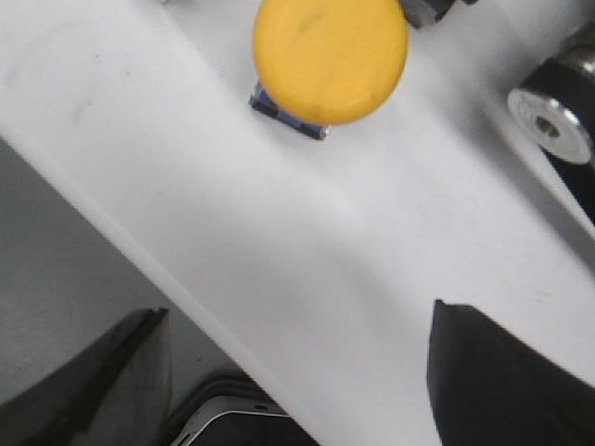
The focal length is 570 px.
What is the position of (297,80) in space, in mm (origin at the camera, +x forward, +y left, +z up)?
(138, 0, 35)

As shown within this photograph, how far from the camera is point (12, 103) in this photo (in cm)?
20.3

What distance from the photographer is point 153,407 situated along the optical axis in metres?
0.108

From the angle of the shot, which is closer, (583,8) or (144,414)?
(144,414)

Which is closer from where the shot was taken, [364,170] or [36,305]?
[364,170]

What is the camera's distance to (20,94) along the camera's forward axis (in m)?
0.203

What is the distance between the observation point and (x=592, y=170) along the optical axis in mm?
176

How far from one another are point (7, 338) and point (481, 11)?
900 millimetres

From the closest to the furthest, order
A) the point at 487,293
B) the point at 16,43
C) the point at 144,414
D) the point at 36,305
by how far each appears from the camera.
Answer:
the point at 144,414 < the point at 16,43 < the point at 487,293 < the point at 36,305

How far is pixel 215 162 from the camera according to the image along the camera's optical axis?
0.211m

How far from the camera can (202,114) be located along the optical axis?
209 mm

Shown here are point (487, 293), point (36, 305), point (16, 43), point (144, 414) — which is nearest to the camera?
point (144, 414)

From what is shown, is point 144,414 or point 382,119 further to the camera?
point 382,119

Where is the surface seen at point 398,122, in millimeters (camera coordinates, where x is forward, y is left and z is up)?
(214, -38, 38)

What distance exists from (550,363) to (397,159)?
5.27 inches

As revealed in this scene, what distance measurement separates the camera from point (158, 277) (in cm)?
21.4

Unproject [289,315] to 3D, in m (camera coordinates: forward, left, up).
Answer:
(0.219, 0.003, -0.036)

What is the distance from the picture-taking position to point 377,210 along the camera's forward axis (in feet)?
0.712

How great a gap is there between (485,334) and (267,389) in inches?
5.44

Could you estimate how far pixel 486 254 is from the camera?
0.222m

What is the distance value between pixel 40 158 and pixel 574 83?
175 mm

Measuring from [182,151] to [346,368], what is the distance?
4.11 inches

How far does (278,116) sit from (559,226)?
11.9 cm
